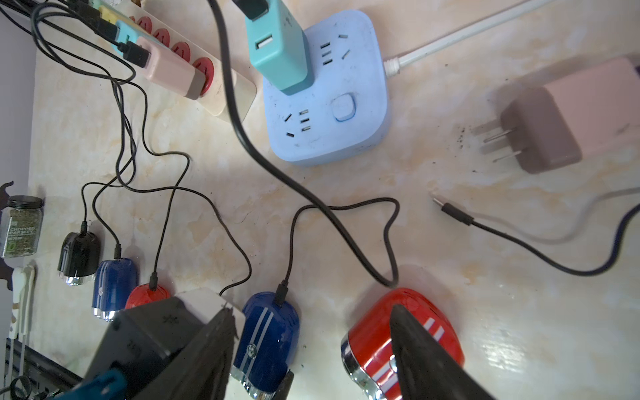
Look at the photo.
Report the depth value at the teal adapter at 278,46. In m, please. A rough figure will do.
0.13 m
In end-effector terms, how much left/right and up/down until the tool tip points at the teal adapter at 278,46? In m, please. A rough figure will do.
left 0.02 m, then up 0.10 m
